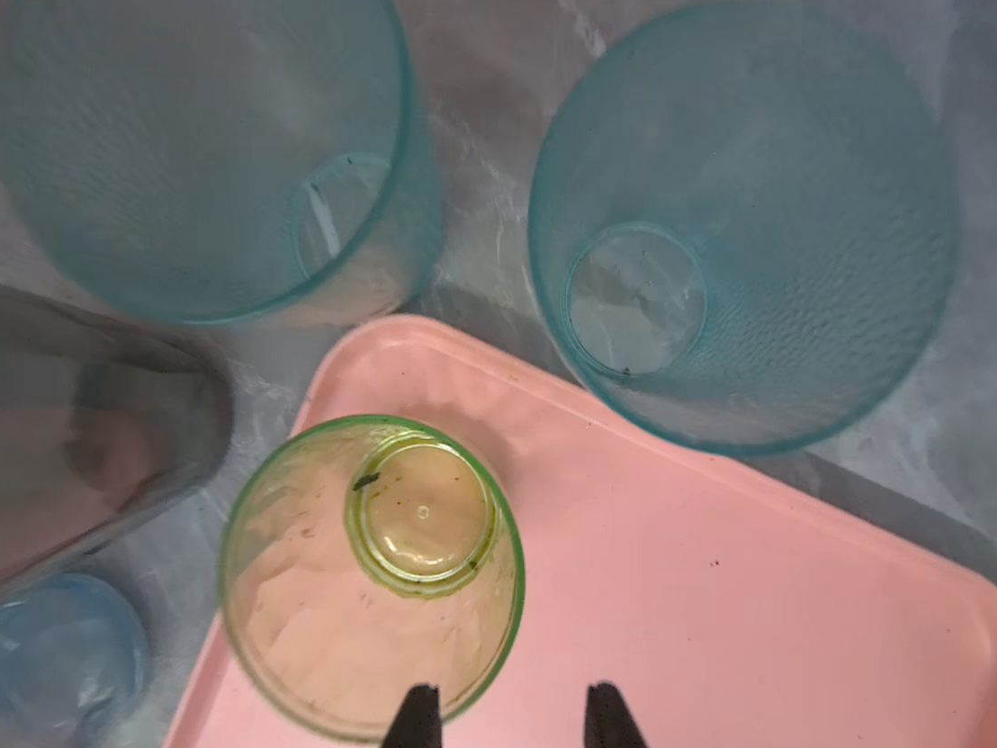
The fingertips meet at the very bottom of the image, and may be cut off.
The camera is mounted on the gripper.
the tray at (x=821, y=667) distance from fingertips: 6.8 inches.
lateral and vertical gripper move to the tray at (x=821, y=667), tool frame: 4.2 inches right, 3.9 inches down.
